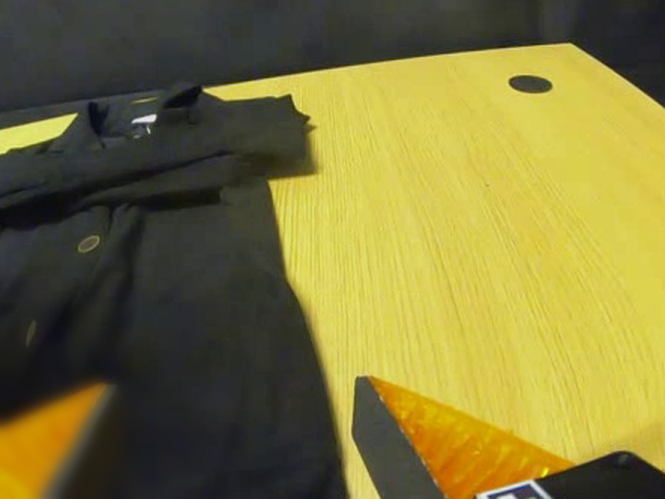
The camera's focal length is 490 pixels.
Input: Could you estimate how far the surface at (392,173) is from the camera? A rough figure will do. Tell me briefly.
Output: The depth of the surface at (392,173) is 42 cm.
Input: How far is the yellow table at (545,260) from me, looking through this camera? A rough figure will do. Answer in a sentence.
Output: From where the picture was taken, the yellow table at (545,260) is about 31 cm away.
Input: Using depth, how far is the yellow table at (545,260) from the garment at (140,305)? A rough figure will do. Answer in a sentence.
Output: Measured point to point, the yellow table at (545,260) and the garment at (140,305) are 28 cm apart.
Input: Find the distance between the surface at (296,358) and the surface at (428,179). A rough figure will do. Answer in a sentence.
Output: A string stretched from the surface at (296,358) to the surface at (428,179) would measure 21 cm.
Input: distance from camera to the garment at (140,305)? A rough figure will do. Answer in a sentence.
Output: The z-distance from the camera to the garment at (140,305) is 32 cm.
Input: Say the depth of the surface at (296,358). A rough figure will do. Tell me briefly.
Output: The surface at (296,358) is at a depth of 27 cm.
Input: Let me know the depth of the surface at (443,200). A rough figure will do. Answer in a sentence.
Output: Relative to the camera, the surface at (443,200) sits at a depth of 38 cm.
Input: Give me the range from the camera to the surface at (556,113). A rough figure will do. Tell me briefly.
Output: The surface at (556,113) is at a depth of 47 cm.
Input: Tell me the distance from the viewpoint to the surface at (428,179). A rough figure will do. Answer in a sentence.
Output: The z-distance from the camera to the surface at (428,179) is 41 cm.
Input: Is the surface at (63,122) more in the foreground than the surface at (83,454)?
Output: no
